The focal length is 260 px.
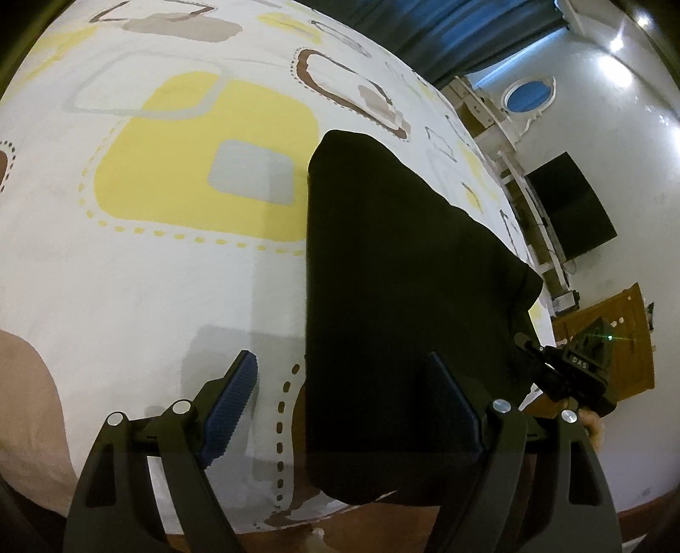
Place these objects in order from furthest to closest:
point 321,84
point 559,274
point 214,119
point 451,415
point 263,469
1. point 559,274
2. point 321,84
3. point 214,119
4. point 263,469
5. point 451,415

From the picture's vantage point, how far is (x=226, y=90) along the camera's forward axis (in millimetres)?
188

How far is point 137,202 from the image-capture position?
0.11 meters

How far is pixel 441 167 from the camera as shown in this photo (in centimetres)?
48.2

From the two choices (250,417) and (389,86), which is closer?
(250,417)

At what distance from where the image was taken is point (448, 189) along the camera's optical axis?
0.45 meters

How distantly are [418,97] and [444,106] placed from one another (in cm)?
45.0

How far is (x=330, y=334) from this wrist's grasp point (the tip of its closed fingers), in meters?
0.01

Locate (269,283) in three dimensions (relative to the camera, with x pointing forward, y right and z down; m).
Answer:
(0.150, -0.042, -0.001)

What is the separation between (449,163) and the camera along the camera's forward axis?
1.737 ft

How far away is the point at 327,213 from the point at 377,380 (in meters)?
0.11

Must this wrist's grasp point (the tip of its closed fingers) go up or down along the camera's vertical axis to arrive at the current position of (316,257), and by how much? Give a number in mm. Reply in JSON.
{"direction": "up", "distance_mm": 51}

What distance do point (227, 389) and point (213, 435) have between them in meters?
0.02

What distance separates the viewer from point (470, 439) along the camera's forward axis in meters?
0.06

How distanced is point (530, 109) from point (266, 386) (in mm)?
3255

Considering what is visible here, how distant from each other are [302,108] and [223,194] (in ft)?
0.58

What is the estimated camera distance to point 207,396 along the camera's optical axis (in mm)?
76

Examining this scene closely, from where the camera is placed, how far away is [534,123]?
1.72 meters

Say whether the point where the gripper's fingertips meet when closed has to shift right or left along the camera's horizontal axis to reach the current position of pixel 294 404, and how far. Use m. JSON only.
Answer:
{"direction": "left", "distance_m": 0.025}

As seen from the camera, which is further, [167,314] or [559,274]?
[559,274]

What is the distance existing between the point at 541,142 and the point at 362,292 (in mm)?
2824

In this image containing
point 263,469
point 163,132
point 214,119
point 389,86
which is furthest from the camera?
point 389,86

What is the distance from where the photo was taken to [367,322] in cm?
13.3

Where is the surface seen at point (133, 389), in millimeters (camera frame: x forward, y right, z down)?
(84, -95, 48)

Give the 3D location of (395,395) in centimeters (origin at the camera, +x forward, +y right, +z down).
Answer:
(11.9, 2.7, 5.6)

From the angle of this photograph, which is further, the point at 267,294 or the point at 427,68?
the point at 427,68

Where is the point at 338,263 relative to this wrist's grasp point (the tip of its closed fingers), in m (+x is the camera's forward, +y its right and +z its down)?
(0.018, -0.001, -0.046)
